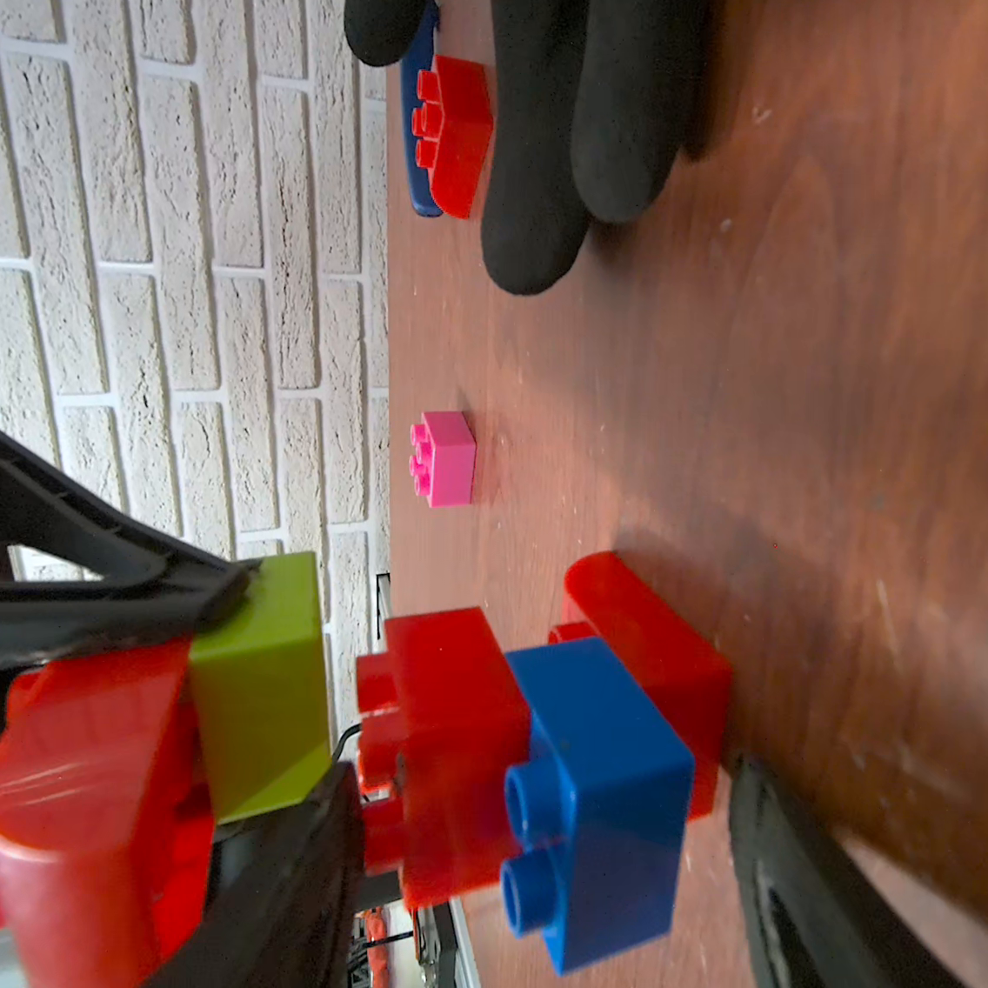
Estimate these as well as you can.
the blue brick located at column 597, row 788 height off gripper centerline, wrist view = 16 mm up
left or right the lime brick located at column 263, row 679 = left
sideways alignment to the blue brick located at column 597, row 788 = 5 mm to the right
